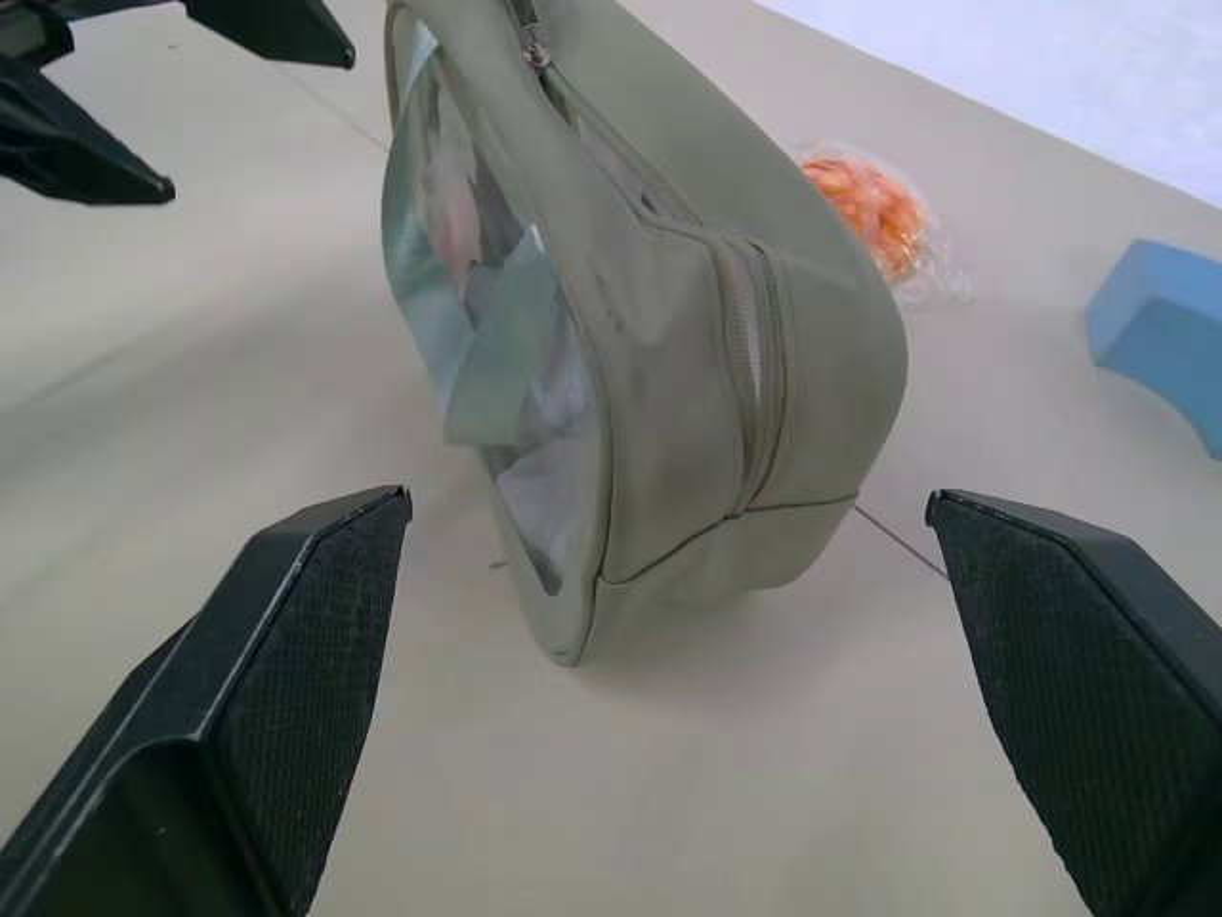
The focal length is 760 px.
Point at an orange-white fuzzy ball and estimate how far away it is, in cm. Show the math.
Position in the image: (869, 201)
Opposite edges: (837, 154), (921, 263)
Apparent size = √((921 − 837)² + (263 − 154)²) = 138 px
Physical size ≈ 8.1 cm
Depth = focal length × physical size / apparent size = 760 × 8.1 / 138 = 44.6 cm
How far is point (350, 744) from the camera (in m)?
0.079
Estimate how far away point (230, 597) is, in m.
0.067
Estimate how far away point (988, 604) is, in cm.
8.8
